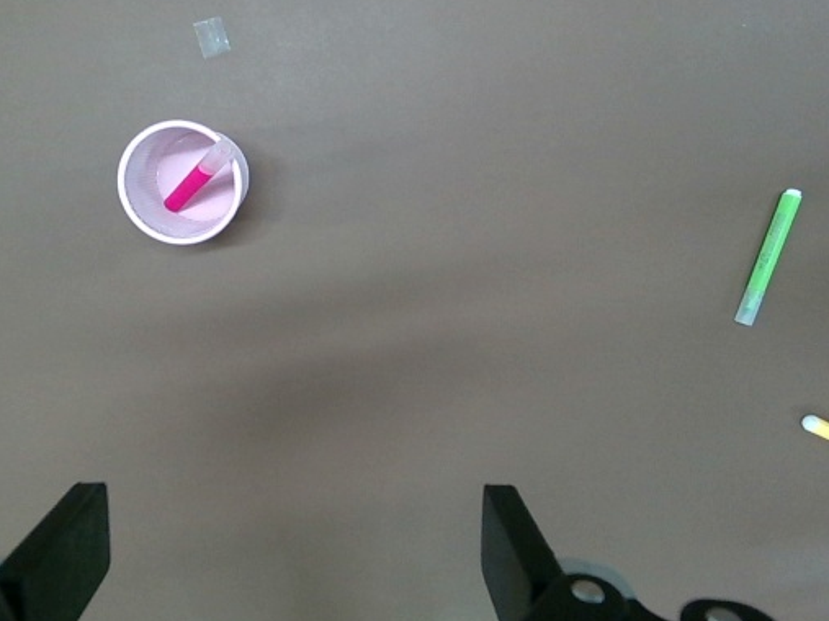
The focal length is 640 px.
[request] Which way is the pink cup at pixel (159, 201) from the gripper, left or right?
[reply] Left.
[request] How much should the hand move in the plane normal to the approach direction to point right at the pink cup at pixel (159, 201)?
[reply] Left 14.4cm, up 7.6cm.
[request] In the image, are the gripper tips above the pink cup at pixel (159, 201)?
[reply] No.
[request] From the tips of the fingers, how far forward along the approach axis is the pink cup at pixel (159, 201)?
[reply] 38.8cm.
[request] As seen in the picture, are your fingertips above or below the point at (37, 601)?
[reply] Above.
